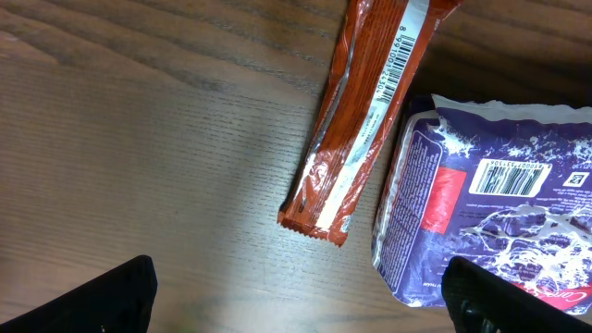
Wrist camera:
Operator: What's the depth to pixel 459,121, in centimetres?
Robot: Close to 14.0 centimetres.
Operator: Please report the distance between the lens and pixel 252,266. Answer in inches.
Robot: Maybe 10.1 inches.
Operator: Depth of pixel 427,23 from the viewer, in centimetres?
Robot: Somewhere near 13.1 centimetres.
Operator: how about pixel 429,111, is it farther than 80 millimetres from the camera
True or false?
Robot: true
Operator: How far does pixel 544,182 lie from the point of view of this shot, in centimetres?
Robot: Pixel 544,182 sits about 14.0 centimetres away.
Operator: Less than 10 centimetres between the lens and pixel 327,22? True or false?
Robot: false
